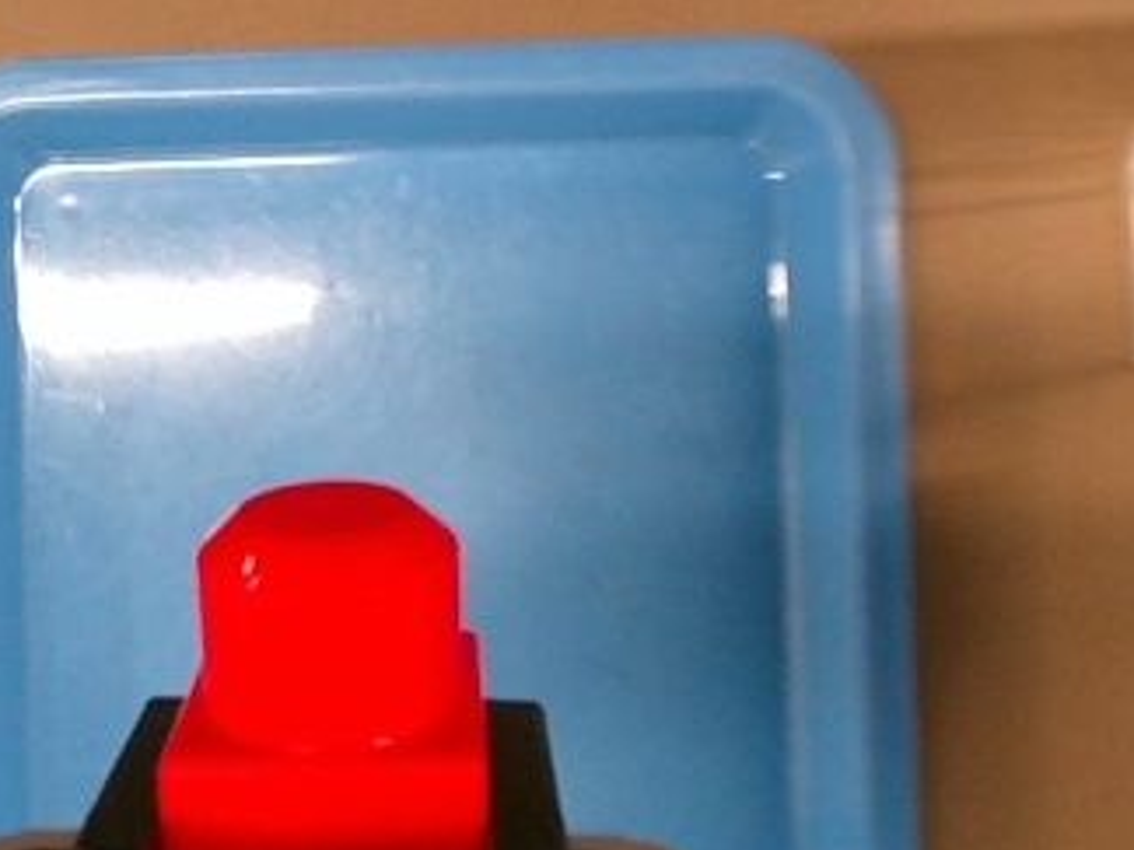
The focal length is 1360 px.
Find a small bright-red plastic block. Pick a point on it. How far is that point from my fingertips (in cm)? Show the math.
Where the fingertips would meet: pixel (338, 832), depth: about 16.4 cm
Small bright-red plastic block: pixel (323, 778), depth: about 12.5 cm
Forward = object depth - fingertip depth = 12.5 - 16.4 = -3.9 cm
Right of the fingertips: about 0.1 cm
Down from the fingertips: about -2.0 cm
Total distance = sqrt(forward^2 + right^2 + down^2) = sqrt((-3.9)^2 + 0.1^2 + (-2.0)^2) = 4.4 cm
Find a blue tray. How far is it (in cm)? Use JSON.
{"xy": [565, 288], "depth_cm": 38.2}
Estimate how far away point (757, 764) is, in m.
0.380
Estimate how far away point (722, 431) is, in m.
0.381
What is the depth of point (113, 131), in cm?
36.8
